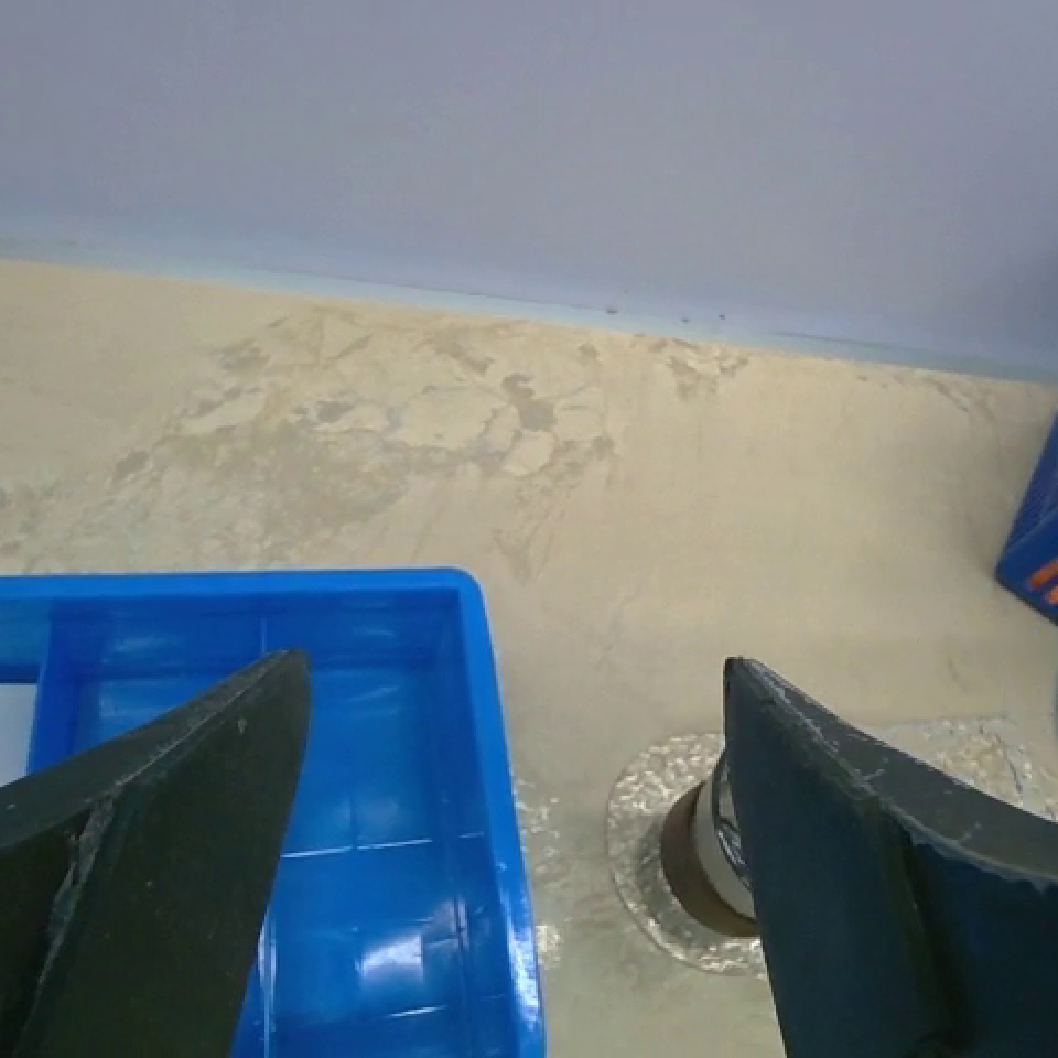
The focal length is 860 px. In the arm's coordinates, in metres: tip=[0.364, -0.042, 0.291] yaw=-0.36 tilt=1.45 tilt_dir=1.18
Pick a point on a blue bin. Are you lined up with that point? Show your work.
Blue bin: at (391, 836)
Spot straight below the gripper: (386, 947)
Offset right in the image ~ -0.002 m
Offset up in the image ~ 0.046 m
Image right, in the arm's axes = (cos(yaw), sin(yaw)) = (cos(-0.36), sin(-0.36)) = (0.936, -0.352)
Image up, in the arm's axes = (-sin(yaw), cos(yaw)) = (0.352, 0.936)
Move = offset right * image right + offset up * image up = -0.002 * (0.936, -0.352) + 0.046 * (0.352, 0.936) = (0.014, 0.044) m
Target = tip + move = (0.364, -0.042) + (0.014, 0.044) = (0.378, 0.002) m
Length of the move = sqrt(0.014**2 + 0.044**2) = 0.046 m
Lined up (within 0.02 m)? 0.046 >= 0.02, so no
